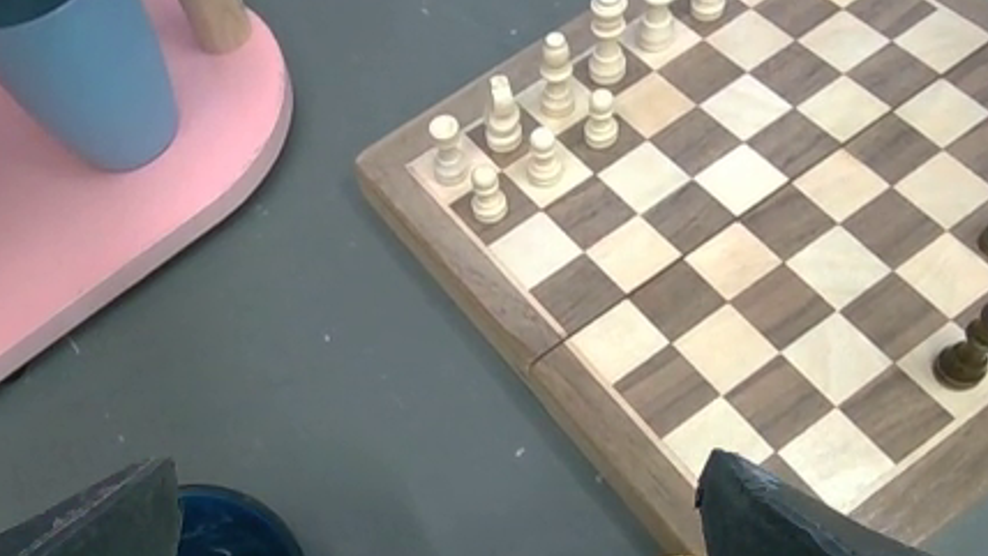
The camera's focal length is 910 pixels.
1. Need the left-right offset of the small dark brown wooden chessman near (959,367) wrt the fingertips. Answer in cm. Roughly is fine.
right: 20 centimeters
2. Side offset from my fingertips to the checked wooden chessboard near (744,280) in cm? Roughly is fine.
right: 13 centimeters
3. Along the gripper's pointing direction, how far is the fingertip plane from the small dark brown wooden chessman near (959,367) in cm? Roughly is fine.
14 centimeters
4. How far away along the pointing direction is the checked wooden chessboard near (744,280) from the gripper fingertips in cm? Roughly is fine.
19 centimeters
